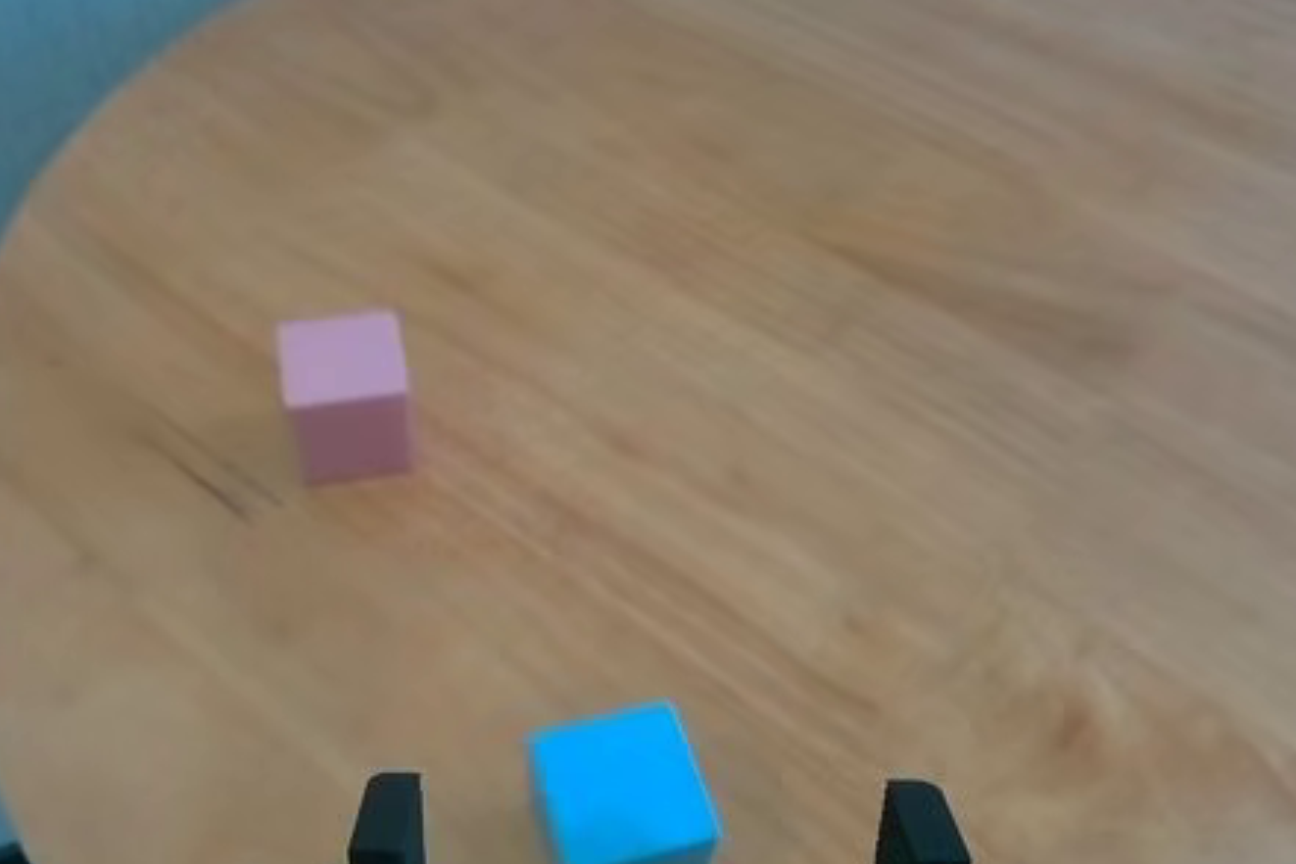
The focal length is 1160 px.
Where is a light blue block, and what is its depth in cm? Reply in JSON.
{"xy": [624, 803], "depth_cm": 21.7}
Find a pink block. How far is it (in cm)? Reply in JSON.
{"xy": [348, 392], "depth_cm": 28.1}
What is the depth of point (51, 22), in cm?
48.6
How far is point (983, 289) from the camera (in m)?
0.362
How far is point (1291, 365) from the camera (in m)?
0.346
